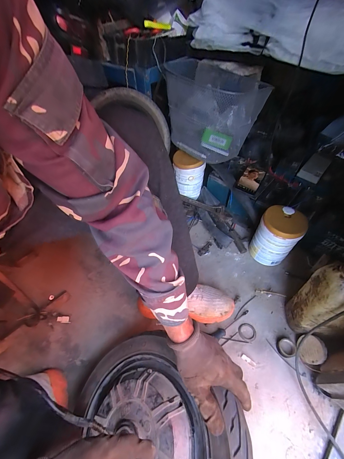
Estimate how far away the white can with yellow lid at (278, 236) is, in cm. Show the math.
Opposite edges: (292, 208), (263, 265)
Real size ≈ 21.0 cm
Apparent size = √((292 − 263)² + (265 − 208)²) = 64 px
Focal length ≈ 210 px
Distance from the camera = focal length × real size ÷ apparent size = 210 × 21.0 ÷ 64 = 68.9 cm
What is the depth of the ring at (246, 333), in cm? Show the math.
Opposite edges: (246, 322), (246, 342)
Real size ≈ 5.7 cm
Apparent size = 342 − 322 = 20 px
Distance from the camera = focal length × real size ÷ apparent size = 210 × 5.7 ÷ 20 = 59.9 cm
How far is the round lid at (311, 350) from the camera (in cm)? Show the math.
Opposite edges: (312, 334), (312, 366)
Real size ≈ 8.1 cm
Apparent size = 366 − 334 = 32 px
Distance from the camera = focal length × real size ÷ apparent size = 210 × 8.1 ÷ 32 = 53.2 cm
